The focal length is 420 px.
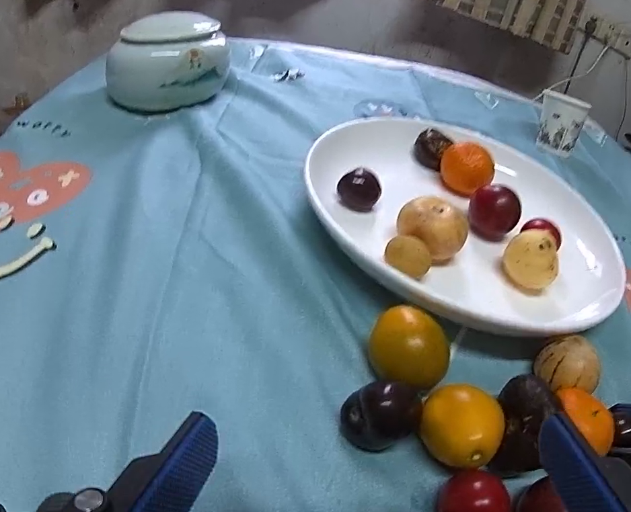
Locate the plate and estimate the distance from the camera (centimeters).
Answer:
(350, 141), 33.4 centimeters

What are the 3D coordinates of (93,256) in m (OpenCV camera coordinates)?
(-0.134, -0.003, 0.224)

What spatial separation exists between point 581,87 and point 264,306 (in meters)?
1.322

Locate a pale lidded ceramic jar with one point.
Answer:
(167, 61)

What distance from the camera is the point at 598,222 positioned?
298 mm

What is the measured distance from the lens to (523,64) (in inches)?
40.70

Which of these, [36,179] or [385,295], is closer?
[385,295]

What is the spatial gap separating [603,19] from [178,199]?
133.1 centimetres

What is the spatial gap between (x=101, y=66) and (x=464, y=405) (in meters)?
0.554

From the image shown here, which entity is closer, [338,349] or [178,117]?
[338,349]

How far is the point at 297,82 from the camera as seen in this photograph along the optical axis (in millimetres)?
477

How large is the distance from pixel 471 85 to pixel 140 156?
536 millimetres

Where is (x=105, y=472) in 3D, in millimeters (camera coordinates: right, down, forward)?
(-90, 84, 137)

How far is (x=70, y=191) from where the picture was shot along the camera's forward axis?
26.4 centimetres

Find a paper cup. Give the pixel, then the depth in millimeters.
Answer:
(561, 121), 457 millimeters

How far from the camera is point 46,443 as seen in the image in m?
0.139

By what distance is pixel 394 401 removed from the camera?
156 millimetres

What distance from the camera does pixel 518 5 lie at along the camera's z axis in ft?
2.570

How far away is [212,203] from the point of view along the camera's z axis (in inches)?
10.89

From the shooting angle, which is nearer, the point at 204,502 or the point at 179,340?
the point at 204,502
